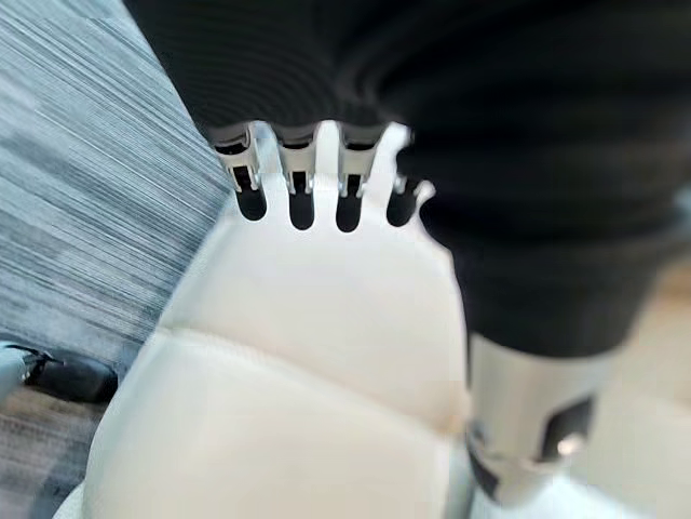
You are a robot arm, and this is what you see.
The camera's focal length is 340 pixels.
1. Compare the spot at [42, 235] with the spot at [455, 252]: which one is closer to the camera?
The spot at [455, 252].
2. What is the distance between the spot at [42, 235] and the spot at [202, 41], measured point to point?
25 in.
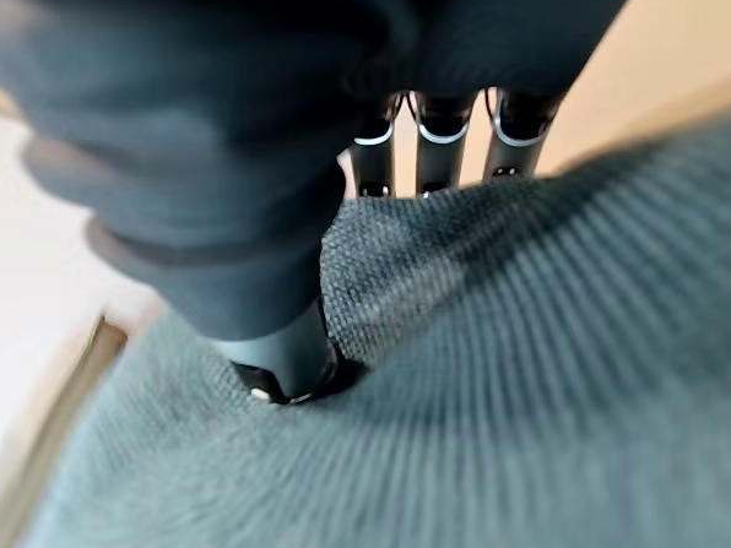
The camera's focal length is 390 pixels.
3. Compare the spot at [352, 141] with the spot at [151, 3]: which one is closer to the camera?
The spot at [151, 3].
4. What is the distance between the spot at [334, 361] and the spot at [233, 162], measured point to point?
2 in.
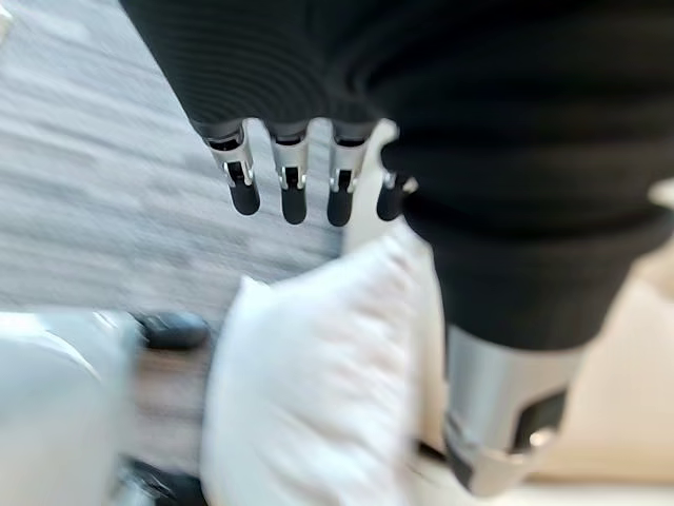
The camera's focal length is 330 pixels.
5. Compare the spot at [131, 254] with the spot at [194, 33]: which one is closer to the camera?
The spot at [194, 33].
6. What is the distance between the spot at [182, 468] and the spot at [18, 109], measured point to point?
25 in.
